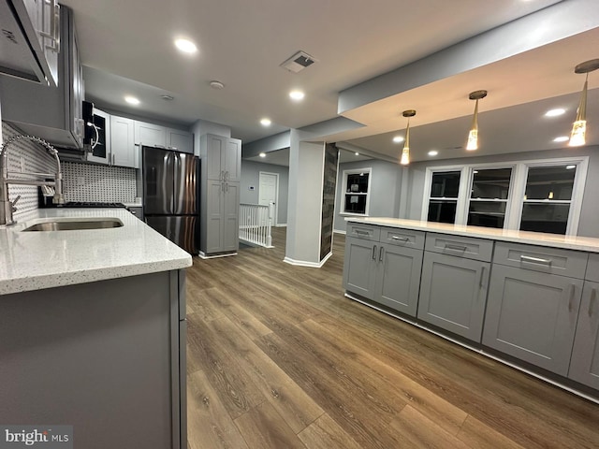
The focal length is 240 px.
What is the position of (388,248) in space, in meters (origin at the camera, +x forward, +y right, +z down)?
(2.44, 0.93, 0.25)

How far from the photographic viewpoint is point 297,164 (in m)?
4.06

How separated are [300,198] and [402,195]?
165 inches

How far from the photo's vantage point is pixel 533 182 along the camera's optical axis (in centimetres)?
498

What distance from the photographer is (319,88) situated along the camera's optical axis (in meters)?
2.46

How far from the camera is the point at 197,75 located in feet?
7.46

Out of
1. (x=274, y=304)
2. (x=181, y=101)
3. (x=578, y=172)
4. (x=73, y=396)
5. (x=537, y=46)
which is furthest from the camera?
(x=578, y=172)

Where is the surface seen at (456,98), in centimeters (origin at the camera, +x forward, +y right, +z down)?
(210, 140, -112)

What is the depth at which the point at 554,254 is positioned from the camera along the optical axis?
1567 millimetres

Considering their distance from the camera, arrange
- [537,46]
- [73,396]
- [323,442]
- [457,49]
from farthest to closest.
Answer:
[457,49], [537,46], [323,442], [73,396]

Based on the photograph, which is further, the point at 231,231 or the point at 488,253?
the point at 231,231

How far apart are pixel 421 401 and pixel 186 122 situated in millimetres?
5138

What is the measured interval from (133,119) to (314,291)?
4.13m

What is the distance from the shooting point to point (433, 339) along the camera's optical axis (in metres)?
2.09

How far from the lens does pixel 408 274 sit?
229 cm

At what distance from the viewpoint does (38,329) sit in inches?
25.4

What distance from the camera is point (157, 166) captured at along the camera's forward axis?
12.6 feet

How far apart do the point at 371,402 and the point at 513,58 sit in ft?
7.59

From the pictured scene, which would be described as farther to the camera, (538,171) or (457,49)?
(538,171)

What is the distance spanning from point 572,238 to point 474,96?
133 cm

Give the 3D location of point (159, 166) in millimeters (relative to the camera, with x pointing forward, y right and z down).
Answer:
(3846, -2285, -940)

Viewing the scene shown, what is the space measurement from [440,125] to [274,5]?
10.2 feet

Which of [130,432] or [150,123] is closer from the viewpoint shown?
[130,432]
